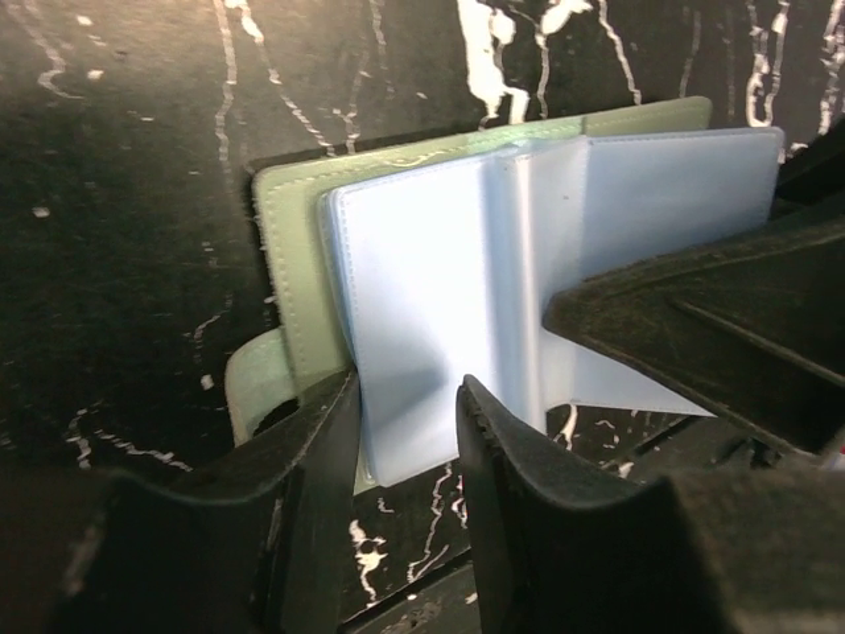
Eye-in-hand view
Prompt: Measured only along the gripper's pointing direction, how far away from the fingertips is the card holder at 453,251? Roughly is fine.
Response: About 3 cm.

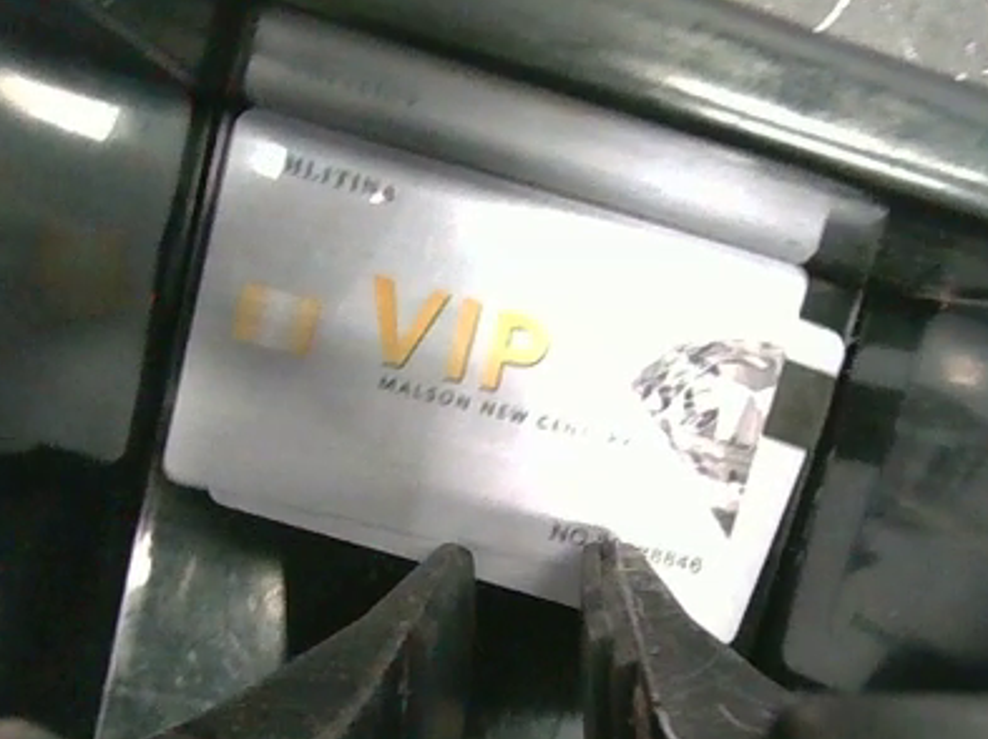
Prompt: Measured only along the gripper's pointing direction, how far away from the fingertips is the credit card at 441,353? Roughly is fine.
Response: About 2 cm.

